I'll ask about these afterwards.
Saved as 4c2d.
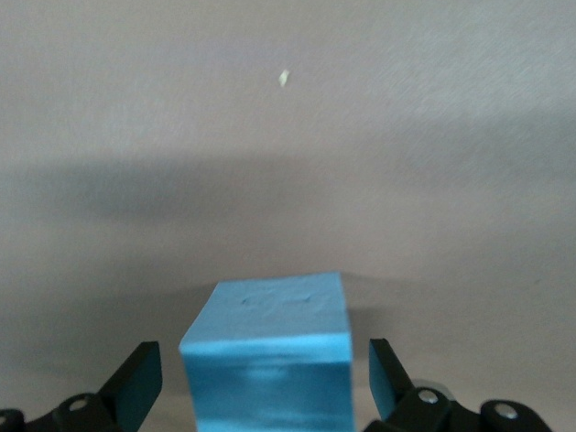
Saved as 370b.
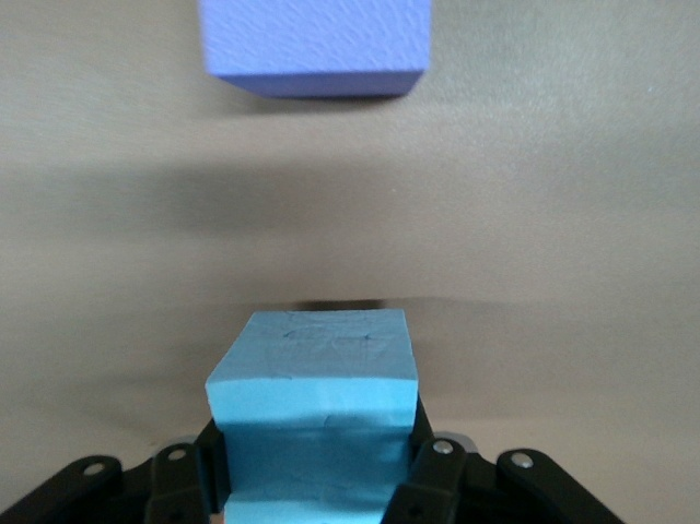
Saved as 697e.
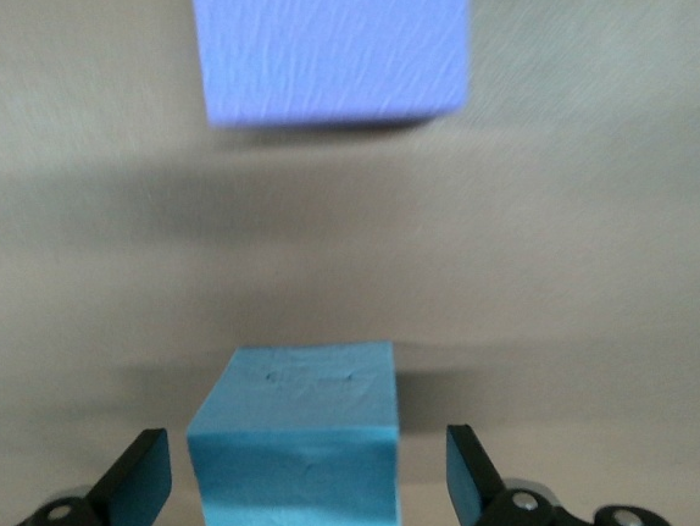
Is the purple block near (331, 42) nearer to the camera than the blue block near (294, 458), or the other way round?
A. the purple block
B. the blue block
A. the purple block
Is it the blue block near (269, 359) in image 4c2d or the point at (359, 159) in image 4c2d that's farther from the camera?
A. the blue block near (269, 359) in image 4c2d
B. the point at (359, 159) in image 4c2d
B. the point at (359, 159) in image 4c2d
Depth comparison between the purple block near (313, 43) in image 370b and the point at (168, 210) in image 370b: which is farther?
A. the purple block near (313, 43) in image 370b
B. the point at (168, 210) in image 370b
B. the point at (168, 210) in image 370b
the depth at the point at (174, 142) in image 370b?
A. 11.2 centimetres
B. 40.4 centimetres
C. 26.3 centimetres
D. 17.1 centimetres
D. 17.1 centimetres
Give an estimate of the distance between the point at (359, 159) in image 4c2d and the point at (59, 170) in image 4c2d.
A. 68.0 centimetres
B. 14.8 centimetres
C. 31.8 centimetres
B. 14.8 centimetres
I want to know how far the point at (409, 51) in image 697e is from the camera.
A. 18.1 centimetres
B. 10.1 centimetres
B. 10.1 centimetres
